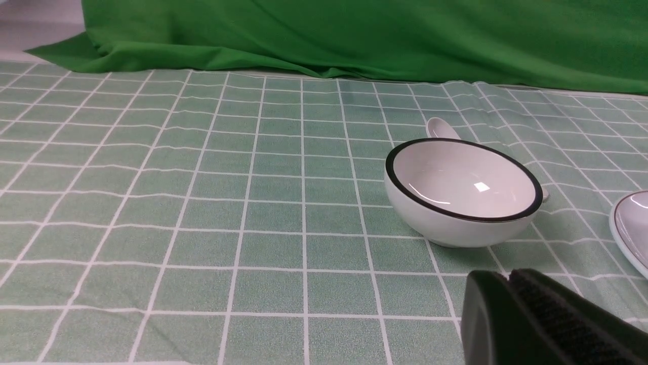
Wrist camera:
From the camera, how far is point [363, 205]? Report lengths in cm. ~38.6 centimetres
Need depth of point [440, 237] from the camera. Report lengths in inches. ~12.4 inches
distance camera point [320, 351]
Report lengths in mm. ~264 millimetres
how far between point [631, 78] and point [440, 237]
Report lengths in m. ~0.525 metres
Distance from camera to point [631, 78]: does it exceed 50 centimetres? Yes
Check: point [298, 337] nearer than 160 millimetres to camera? No
